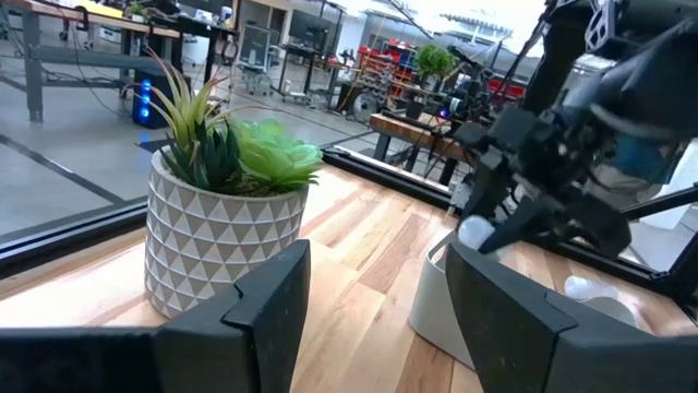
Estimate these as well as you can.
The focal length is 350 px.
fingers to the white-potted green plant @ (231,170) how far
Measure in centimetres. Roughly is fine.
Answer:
19
